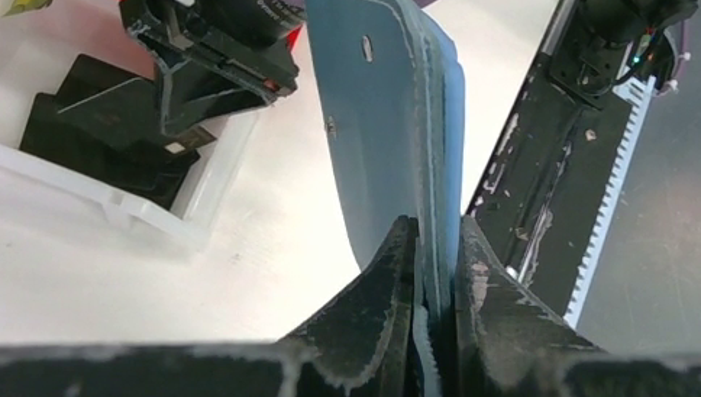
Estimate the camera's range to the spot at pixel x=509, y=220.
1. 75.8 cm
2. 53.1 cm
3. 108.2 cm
2.
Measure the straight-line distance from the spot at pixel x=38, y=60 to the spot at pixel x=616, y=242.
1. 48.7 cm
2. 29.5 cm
1.
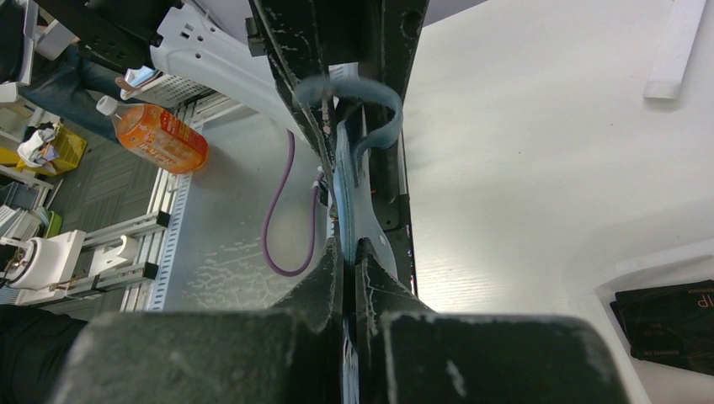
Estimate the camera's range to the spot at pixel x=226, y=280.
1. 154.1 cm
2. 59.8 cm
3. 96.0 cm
2.
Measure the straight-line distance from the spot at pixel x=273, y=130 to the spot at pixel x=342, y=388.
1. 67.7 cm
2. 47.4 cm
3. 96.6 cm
1.
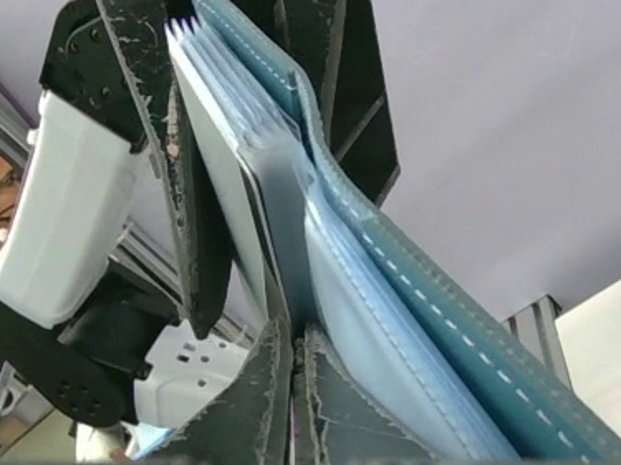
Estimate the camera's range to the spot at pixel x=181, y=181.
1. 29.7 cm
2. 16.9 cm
2.
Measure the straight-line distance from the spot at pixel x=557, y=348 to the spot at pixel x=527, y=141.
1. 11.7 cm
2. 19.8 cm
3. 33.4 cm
2.
